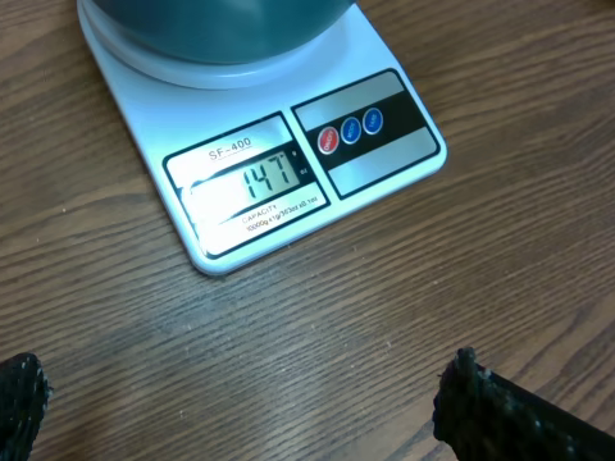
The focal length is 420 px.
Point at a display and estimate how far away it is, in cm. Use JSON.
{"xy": [229, 192], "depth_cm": 20.4}
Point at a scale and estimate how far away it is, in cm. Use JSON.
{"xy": [283, 138], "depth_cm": 21.4}
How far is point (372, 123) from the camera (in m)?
0.224
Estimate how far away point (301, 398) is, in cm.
19.4
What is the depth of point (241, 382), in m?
0.193
